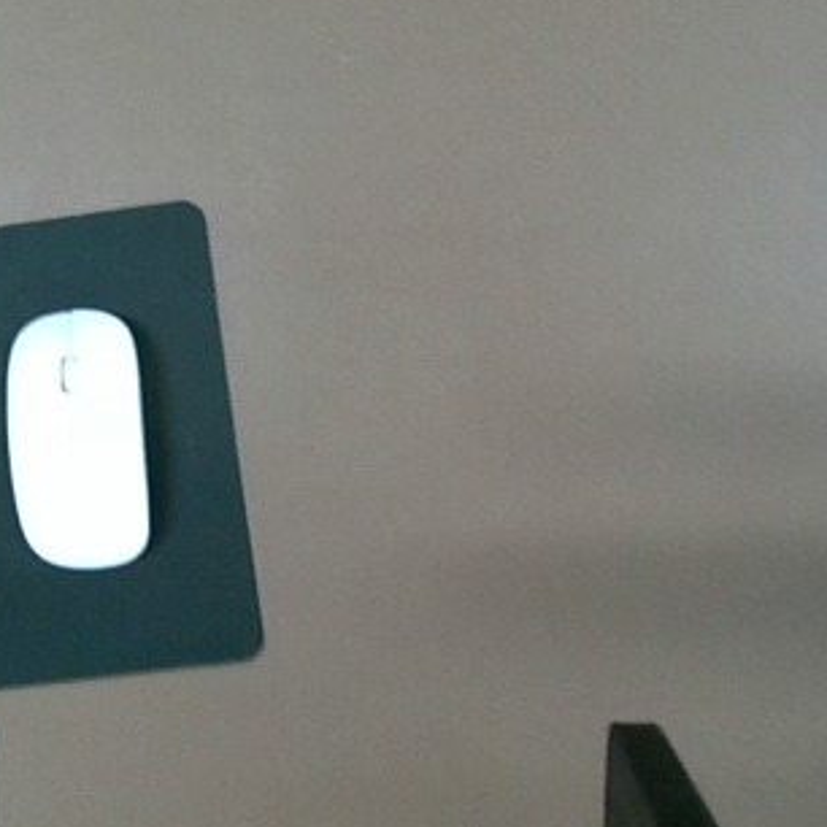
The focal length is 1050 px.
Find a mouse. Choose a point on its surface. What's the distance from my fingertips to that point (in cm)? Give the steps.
Where the fingertips would meet: at (296, 778), depth: about 16.4 cm
Mouse: at (79, 436), depth: about 46.0 cm
Forward = object depth - fingertip depth = 46.0 - 16.4 = 29.6 cm
Right of the fingertips: about -11.4 cm
Down from the fingertips: about -3.8 cm
Distance = sqrt(forward^2 + right^2 + down^2) = sqrt(29.6^2 + (-11.4)^2 + (-3.8)^2) = 31.9 cm
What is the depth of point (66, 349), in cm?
45.9
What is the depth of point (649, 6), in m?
0.454
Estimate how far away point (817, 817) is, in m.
0.471
